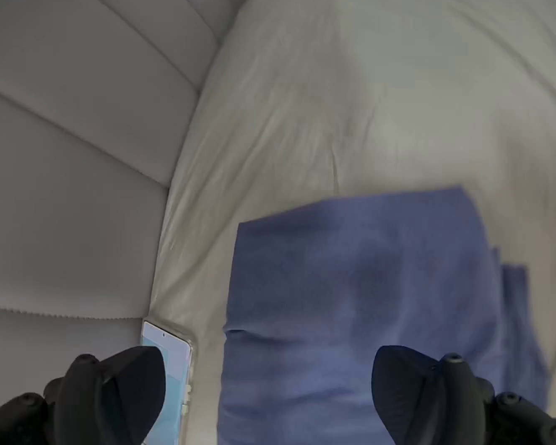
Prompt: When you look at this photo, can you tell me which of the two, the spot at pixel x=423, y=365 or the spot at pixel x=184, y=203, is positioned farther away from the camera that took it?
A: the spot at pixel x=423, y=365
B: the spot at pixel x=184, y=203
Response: B

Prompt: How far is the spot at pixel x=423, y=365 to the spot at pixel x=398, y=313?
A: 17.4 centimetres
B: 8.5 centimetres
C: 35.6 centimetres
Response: B

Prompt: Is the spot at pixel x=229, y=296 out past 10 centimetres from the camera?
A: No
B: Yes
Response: B

